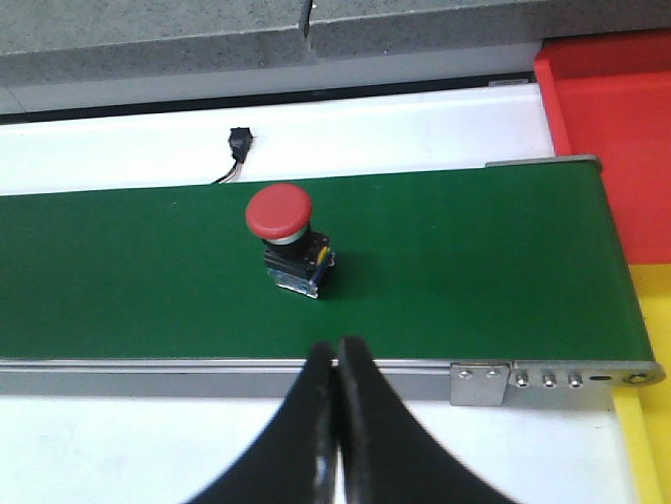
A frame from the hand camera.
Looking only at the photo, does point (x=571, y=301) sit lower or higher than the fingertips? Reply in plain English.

Point (x=571, y=301) is higher in the photo.

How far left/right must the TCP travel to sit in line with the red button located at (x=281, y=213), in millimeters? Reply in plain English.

The horizontal offset in the image from the tool tip to the red button located at (x=281, y=213) is 32 millimeters left.

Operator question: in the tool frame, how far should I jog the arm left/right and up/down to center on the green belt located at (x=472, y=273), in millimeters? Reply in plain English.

In gripper coordinates, pointing the fingers straight at the green belt located at (x=472, y=273) calls for a shift of 85 millimeters right and 65 millimeters down.

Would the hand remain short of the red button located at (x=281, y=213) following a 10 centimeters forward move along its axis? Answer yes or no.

Yes

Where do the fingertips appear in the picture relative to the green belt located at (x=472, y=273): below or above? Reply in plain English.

In the picture, the fingertips are below the green belt located at (x=472, y=273).

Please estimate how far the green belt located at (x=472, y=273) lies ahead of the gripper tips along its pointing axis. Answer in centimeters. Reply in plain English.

The approach depth from the fingertips to the green belt located at (x=472, y=273) is about 20.4 centimeters.

